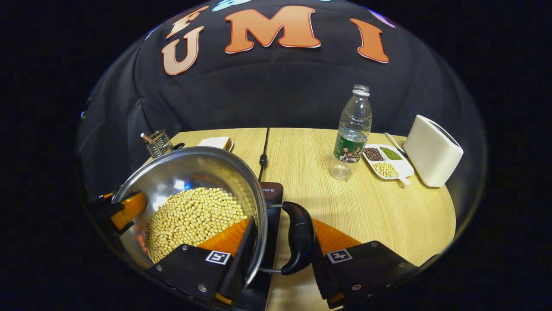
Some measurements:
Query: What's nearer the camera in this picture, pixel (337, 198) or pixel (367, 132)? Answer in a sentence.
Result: Pixel (367, 132) is closest.
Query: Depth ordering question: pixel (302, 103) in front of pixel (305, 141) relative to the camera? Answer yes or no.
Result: no
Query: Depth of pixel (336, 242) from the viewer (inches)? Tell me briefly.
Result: 2.9 in or so.
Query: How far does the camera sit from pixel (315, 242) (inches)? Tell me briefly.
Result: Roughly 3.1 in from the viewpoint.
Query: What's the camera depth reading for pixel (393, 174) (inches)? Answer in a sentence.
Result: It's 9.5 in away.
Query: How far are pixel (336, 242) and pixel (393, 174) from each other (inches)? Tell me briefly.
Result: Roughly 11.6 in in a straight line.
